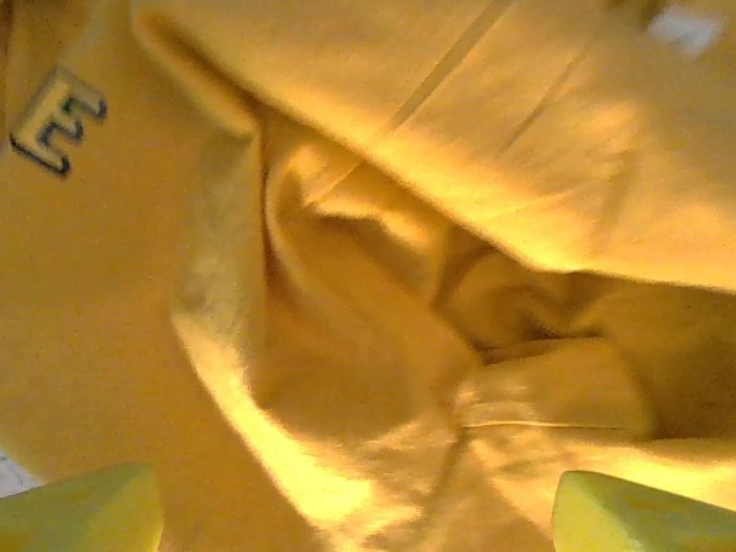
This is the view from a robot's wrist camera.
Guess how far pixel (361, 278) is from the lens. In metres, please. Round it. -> Around 0.17 metres.
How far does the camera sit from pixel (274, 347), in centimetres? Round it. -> Close to 16 centimetres.
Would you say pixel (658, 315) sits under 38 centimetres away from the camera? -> Yep.
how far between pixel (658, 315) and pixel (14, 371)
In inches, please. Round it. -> 8 inches
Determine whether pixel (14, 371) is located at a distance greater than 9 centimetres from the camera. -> Yep.
